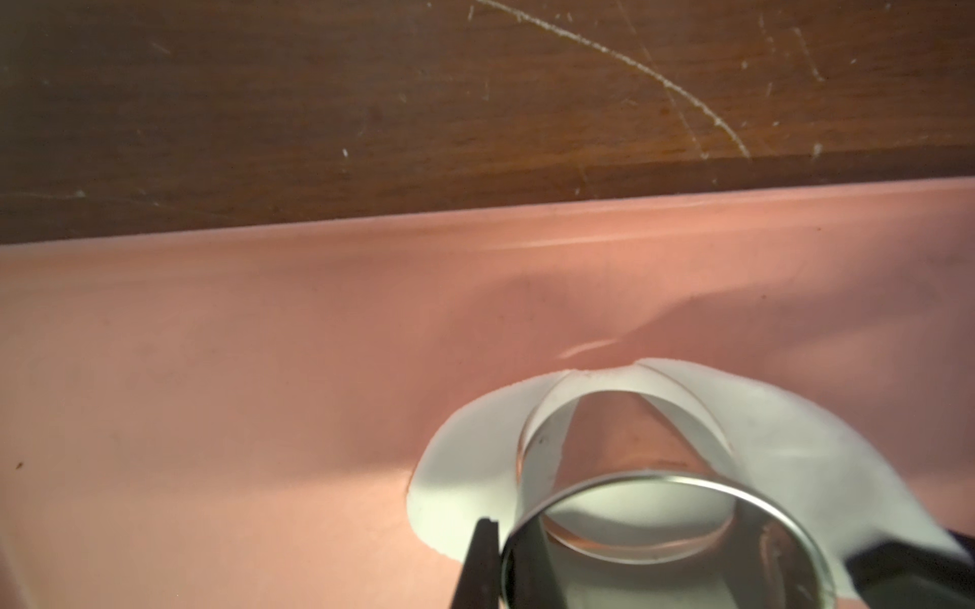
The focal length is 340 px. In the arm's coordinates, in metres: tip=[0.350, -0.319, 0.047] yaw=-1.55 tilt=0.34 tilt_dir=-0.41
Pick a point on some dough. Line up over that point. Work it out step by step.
Dough: pixel (463, 463)
Where the gripper would land: (478, 472)
Offset right in the image ≈ -0.005 m
Offset up in the image ≈ 0.003 m
Image right, in the arm's axes = (cos(yaw), sin(yaw)) = (cos(-1.55), sin(-1.55)) = (0.021, -1.000)
Image up, in the arm's axes = (-sin(yaw), cos(yaw)) = (1.000, 0.021)
Move = offset right · image right + offset up · image up = -0.005 · (0.021, -1.000) + 0.003 · (1.000, 0.021) = (0.003, 0.005) m
Goal = tip + move = (0.350, -0.319) + (0.003, 0.005) = (0.353, -0.314) m
Length of the move = √(0.003² + 0.005²) = 0.006 m
Lined up before the move (within 0.02 m)? 0.006 < 0.02, so yes
